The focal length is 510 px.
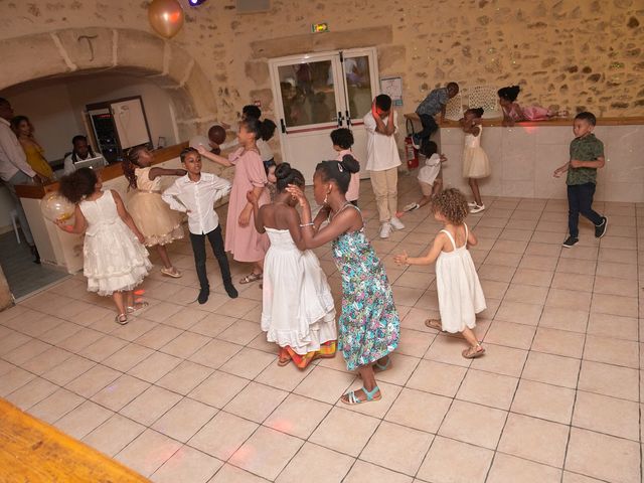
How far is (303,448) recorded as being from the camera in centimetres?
293

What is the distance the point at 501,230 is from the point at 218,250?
3.09 meters

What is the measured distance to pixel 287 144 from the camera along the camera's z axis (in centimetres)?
833

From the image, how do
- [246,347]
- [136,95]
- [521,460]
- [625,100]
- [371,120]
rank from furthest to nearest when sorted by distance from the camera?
[136,95]
[625,100]
[371,120]
[246,347]
[521,460]

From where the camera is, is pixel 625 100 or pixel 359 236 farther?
pixel 625 100

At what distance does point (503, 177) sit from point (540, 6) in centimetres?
228

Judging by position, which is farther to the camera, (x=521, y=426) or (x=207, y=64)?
(x=207, y=64)

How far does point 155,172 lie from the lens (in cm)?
505

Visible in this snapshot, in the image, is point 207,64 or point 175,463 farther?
point 207,64

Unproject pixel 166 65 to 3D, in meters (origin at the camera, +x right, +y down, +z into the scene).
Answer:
(-2.09, -2.36, 6.88)

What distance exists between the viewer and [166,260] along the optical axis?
5.53 meters

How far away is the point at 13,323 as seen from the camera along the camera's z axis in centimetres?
491

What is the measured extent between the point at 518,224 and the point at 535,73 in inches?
100

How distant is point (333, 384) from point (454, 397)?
79cm

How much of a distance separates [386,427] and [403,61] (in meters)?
6.09

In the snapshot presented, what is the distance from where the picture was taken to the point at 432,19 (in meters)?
7.33

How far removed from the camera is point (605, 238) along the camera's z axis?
5.14 meters

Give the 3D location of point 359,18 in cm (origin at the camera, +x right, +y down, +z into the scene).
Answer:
(56, -330, 758)

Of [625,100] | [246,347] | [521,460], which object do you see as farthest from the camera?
[625,100]

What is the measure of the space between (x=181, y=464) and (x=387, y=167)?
150 inches

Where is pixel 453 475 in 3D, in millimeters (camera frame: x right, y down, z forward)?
(669, 1192, 2605)

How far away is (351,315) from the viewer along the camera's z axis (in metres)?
3.09

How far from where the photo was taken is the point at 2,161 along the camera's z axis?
607 centimetres
